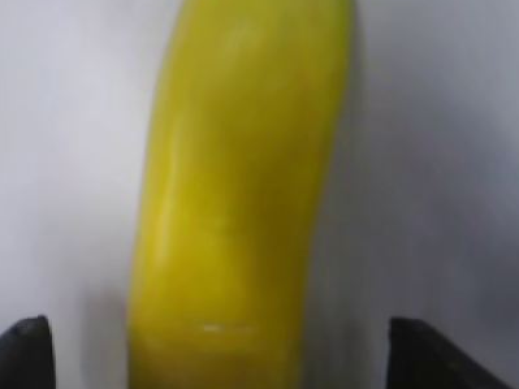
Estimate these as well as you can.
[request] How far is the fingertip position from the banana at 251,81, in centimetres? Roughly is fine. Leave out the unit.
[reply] 5
